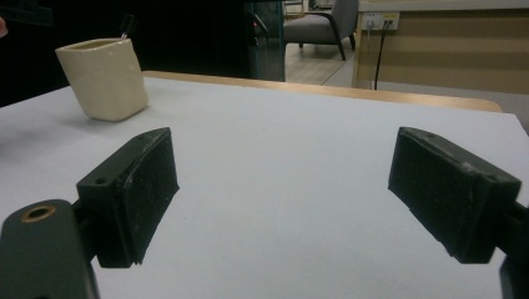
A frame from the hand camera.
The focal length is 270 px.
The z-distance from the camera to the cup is three hundred seventy-five millimetres.
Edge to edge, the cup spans one hundred one millimetres.
